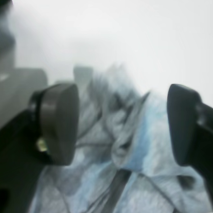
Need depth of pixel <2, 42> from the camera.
Around 198 millimetres.

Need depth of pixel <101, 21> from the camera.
Around 216 millimetres.

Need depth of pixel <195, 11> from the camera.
Around 235 millimetres.

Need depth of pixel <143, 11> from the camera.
Around 224 millimetres.

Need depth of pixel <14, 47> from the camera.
Around 197 millimetres.

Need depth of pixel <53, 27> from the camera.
Around 206 millimetres.

